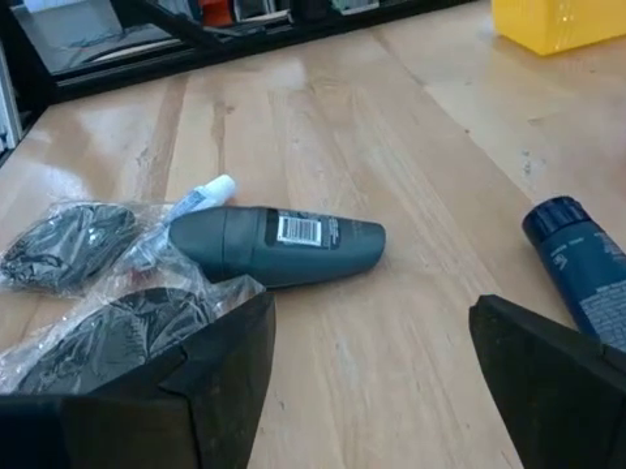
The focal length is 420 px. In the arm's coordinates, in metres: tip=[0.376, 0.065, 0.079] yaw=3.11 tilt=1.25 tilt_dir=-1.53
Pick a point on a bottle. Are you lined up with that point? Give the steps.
Bottle: pixel (295, 248)
Spot straight below the gripper: (403, 450)
Error right in the picture ≈ -0.039 m
Error up in the picture ≈ 0.089 m
Picture right, in the arm's axes = (cos(yaw), sin(yaw)) = (cos(3.11), sin(3.11)) = (-1.000, 0.032)
Picture up, in the arm's axes = (-sin(yaw), cos(yaw)) = (-0.032, -1.000)
Move = error right · picture right + error up · picture up = -0.039 · (-1.000, 0.032) + 0.089 · (-0.032, -1.000) = (0.036, -0.090) m
Goal = tip + move = (0.376, 0.065) + (0.036, -0.090) = (0.412, -0.025) m
Distance to move = √(0.036² + (-0.090)²) = 0.097 m
Lined up (within 0.02 m)? 0.097 ≥ 0.02, so no
